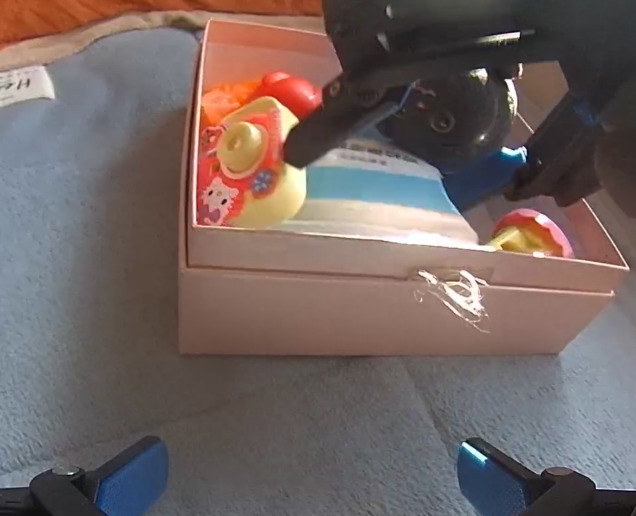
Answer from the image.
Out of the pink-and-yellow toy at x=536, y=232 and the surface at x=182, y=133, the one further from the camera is the surface at x=182, y=133.
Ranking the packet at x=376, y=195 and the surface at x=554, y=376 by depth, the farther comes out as the surface at x=554, y=376.
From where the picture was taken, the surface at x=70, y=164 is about 10.2 in away.
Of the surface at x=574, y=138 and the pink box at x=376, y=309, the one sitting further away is the pink box at x=376, y=309.
